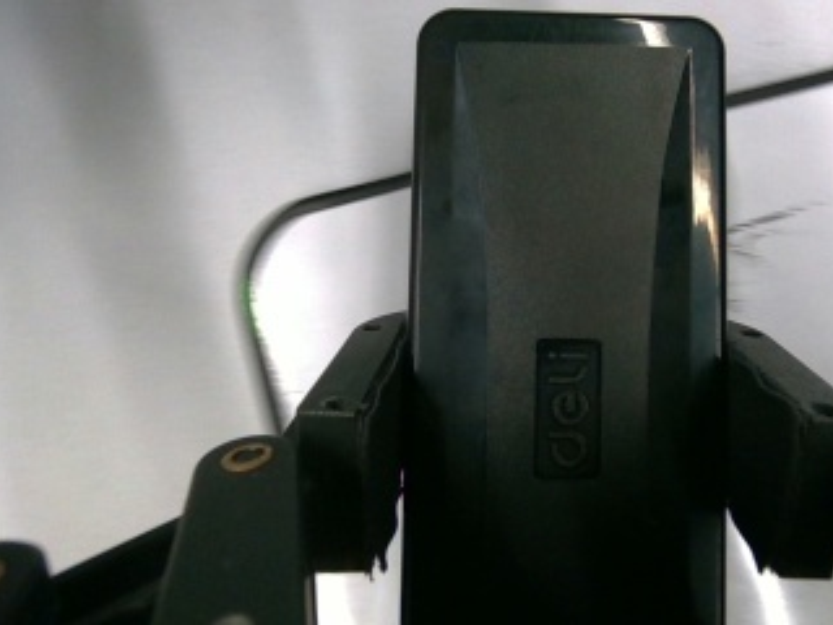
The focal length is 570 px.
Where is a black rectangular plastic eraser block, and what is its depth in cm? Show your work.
Location: (563, 444)
Endpoints: (409, 316), (719, 323)
Apparent size = √((719 − 409)² + (323 − 316)²) = 310 px
Real size ≈ 4.3 cm
Distance = focal length × real size / apparent size = 570 × 4.3 / 310 = 7.9 cm
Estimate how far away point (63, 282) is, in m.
0.11
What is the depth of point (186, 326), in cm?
11.4
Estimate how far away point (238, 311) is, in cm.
11.5
